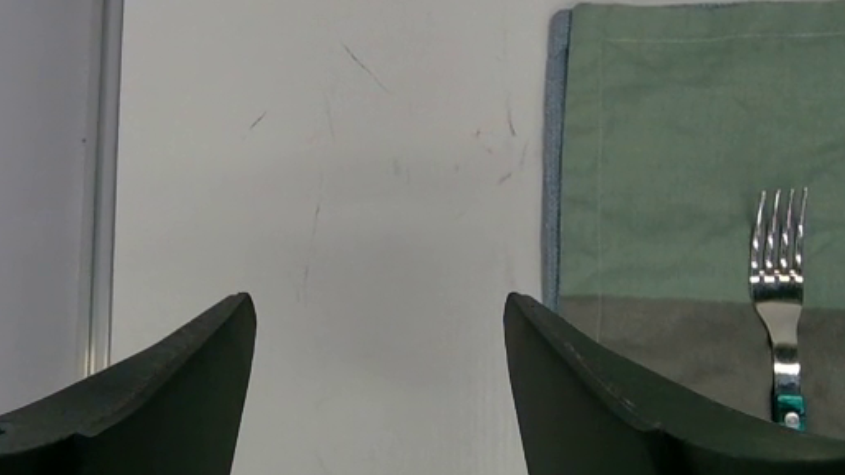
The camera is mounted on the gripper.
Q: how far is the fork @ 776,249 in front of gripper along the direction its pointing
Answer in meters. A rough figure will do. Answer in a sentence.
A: To be level with the fork @ 776,249, the gripper must still advance 0.12 m.
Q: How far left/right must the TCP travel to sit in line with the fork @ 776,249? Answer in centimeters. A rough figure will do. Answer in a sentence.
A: The left/right displacement of the fork @ 776,249 relative to the tool tip is 20 cm right.
